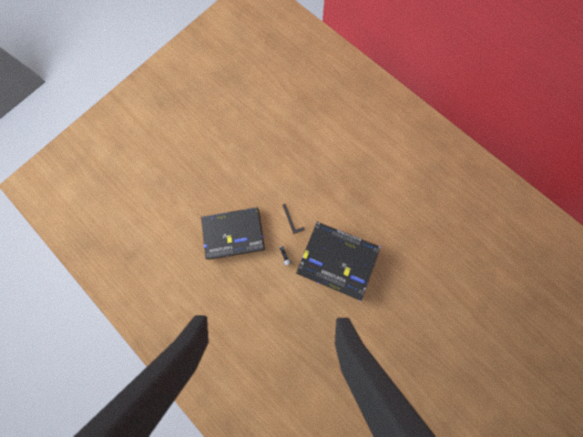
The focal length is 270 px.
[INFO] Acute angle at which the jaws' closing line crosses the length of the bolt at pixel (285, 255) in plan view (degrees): 67
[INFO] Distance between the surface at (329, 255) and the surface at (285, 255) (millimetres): 65
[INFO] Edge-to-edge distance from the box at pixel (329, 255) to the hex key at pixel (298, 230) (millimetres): 11
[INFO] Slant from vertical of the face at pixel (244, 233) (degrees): 90
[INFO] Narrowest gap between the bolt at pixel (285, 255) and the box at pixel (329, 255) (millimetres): 11
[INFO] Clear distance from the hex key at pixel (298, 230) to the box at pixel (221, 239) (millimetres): 36
